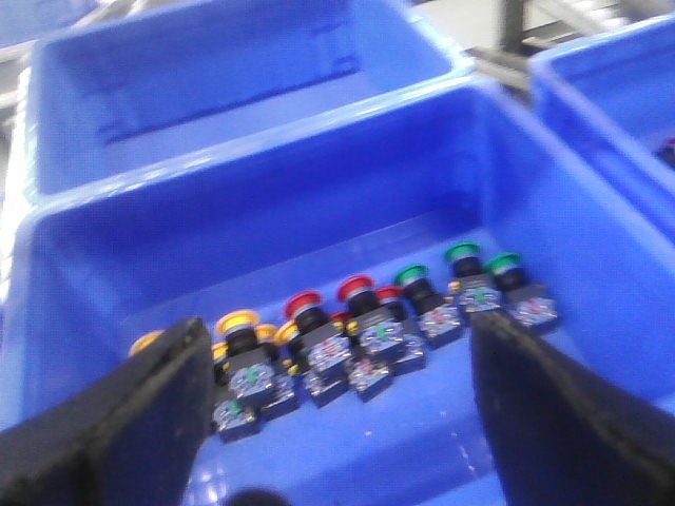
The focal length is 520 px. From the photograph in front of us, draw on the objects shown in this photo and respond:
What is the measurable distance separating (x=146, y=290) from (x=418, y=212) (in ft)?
0.979

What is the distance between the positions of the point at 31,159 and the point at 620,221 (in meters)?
0.494

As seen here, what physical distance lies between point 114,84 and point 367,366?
0.518 m

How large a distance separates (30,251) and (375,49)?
0.482 metres

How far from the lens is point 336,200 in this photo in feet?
1.709

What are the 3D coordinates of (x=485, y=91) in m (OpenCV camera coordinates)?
(0.131, -0.124, 0.464)

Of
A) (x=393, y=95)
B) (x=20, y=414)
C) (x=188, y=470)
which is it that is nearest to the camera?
(x=188, y=470)

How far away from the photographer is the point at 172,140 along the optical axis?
2.415 feet

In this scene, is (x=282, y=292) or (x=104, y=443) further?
(x=282, y=292)

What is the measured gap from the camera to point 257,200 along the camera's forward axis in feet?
1.593

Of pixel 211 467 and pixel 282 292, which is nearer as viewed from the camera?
pixel 211 467

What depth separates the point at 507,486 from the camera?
0.100 meters

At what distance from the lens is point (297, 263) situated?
22.00 inches

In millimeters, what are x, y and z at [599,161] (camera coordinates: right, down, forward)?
(213, -55, 424)

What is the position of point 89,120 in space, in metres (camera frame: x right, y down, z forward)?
(-0.334, -0.146, 0.699)

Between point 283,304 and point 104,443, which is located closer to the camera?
point 104,443

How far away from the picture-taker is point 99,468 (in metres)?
0.070

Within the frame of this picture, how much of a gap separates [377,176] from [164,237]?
21.2cm

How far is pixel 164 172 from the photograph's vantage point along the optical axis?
44.0cm

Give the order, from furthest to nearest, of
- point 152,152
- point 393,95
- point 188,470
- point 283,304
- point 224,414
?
1. point 152,152
2. point 283,304
3. point 393,95
4. point 224,414
5. point 188,470

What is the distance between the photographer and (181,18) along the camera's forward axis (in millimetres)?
669

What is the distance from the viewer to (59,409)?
7.5 centimetres

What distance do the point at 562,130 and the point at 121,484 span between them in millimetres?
462
